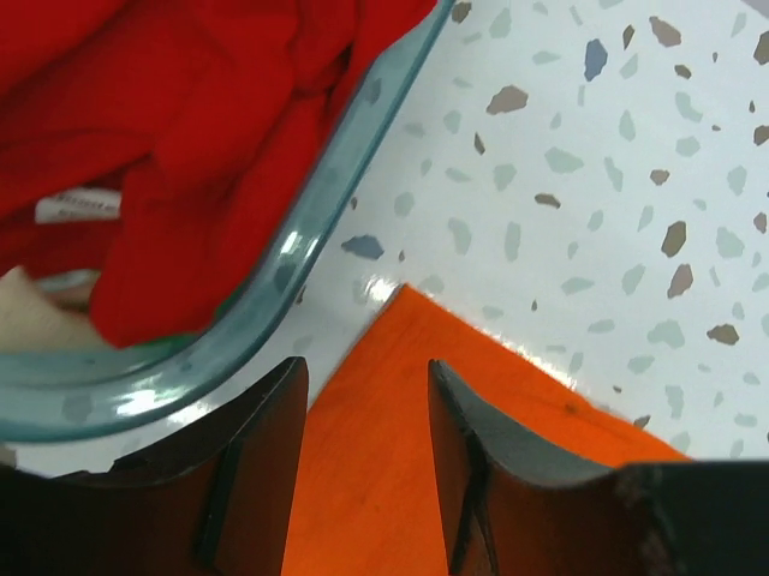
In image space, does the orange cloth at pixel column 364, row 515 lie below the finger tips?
Yes.
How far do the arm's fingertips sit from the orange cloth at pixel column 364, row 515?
Approx. 4.4 inches.
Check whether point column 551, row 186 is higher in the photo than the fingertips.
Yes.
